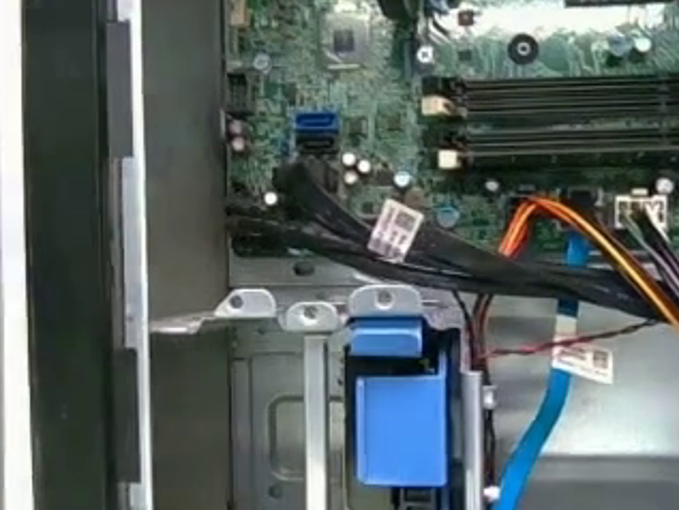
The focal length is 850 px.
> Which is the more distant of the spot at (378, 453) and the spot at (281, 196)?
spot at (281, 196)
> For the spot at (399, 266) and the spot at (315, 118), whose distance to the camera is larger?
spot at (315, 118)
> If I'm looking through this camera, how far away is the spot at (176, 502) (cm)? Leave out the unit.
28.5
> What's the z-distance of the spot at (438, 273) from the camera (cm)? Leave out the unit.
28.2
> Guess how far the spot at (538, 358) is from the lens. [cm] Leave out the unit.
35.6
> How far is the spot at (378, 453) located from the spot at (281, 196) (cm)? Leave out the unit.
15.9
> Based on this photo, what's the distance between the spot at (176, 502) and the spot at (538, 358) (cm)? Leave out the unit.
16.1
